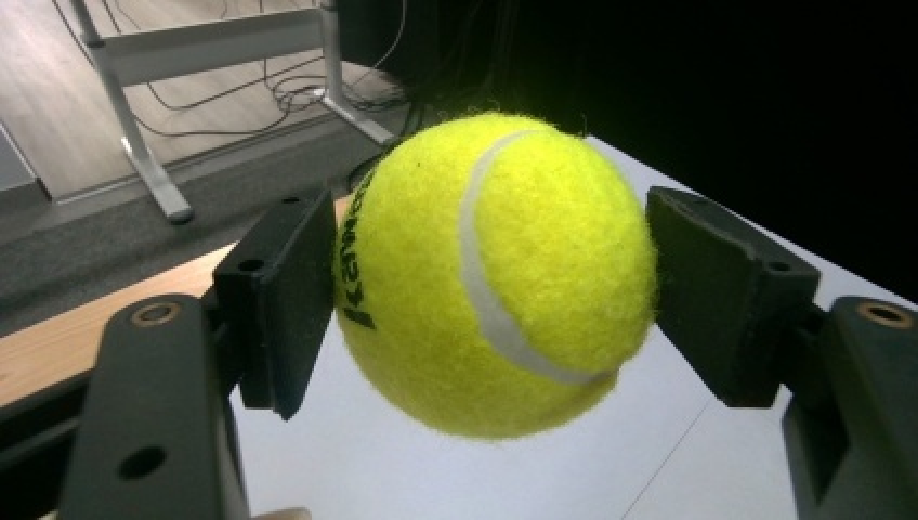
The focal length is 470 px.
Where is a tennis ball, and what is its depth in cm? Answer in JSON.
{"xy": [494, 254], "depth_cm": 8.2}
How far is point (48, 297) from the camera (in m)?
1.19
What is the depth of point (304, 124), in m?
1.96
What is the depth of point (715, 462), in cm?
32.7
